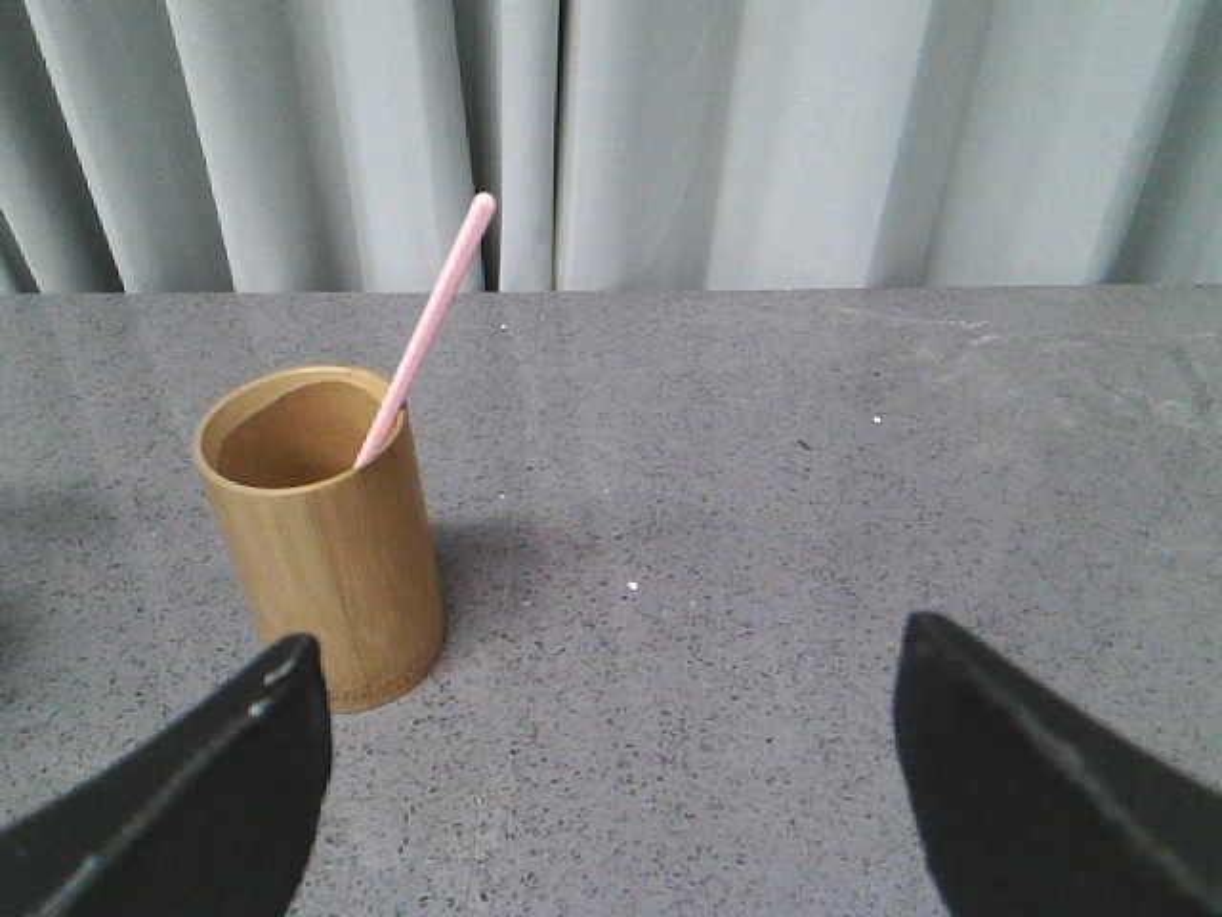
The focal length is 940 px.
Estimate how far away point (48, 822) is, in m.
0.07
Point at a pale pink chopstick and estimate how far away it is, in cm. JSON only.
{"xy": [432, 325], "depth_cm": 35.4}
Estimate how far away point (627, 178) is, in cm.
67.1
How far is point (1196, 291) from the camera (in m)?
0.70
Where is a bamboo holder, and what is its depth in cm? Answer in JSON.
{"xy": [325, 537], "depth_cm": 34.6}
